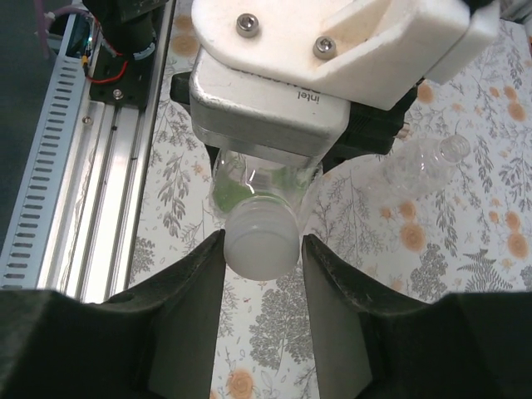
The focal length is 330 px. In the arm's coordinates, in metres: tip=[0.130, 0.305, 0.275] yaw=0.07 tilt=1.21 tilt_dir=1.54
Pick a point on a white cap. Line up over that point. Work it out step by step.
White cap: at (260, 243)
Spot straight below the gripper: (263, 240)
Error right in the picture ≈ -0.005 m
Error up in the picture ≈ -0.005 m
Picture right, in the arm's axes = (cos(yaw), sin(yaw)) = (cos(0.07), sin(0.07)) = (0.998, 0.070)
Picture up, in the arm's axes = (-sin(yaw), cos(yaw)) = (-0.070, 0.998)
Move = error right × picture right + error up × picture up = -0.005 × (0.998, 0.070) + (-0.005) × (-0.070, 0.998) = (-0.005, -0.005) m
Target = tip + move = (0.130, 0.305) + (-0.005, -0.005) = (0.125, 0.300) m
Length of the move = √((-0.005)² + (-0.005)²) = 0.007 m
Lined up already (within 0.02 m)? 0.007 < 0.02, so yes
